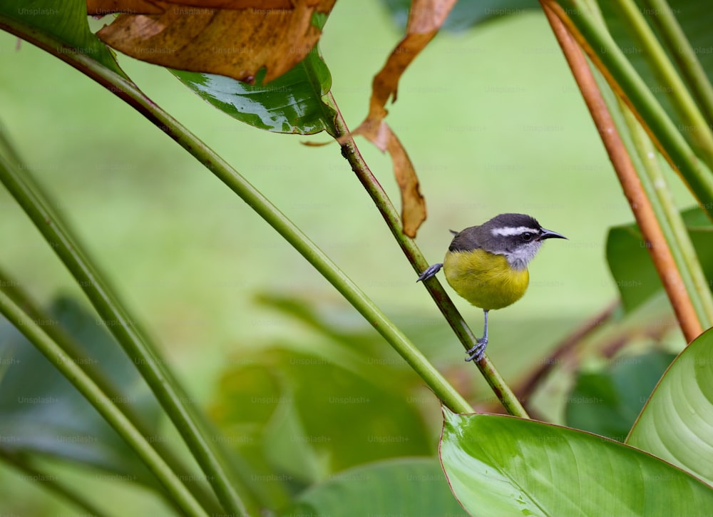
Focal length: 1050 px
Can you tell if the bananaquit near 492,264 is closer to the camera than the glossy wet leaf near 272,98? No
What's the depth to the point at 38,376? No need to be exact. The point at 38,376 sits about 596 millimeters away.
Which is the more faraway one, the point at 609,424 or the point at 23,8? I'd go with the point at 609,424.
